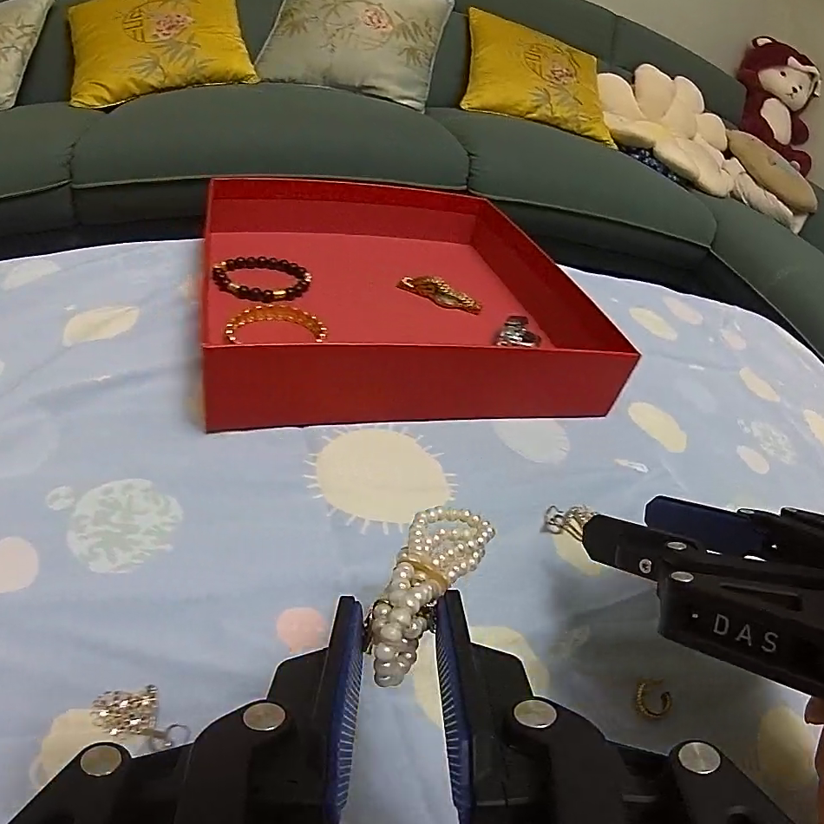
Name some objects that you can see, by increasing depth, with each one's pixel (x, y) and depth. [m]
1. gold ring: [263, 312]; 0.310 m
2. silver ring: [514, 330]; 0.337 m
3. red box: [538, 345]; 0.351 m
4. gold ring: [438, 291]; 0.370 m
5. yellow pillow: [516, 70]; 1.036 m

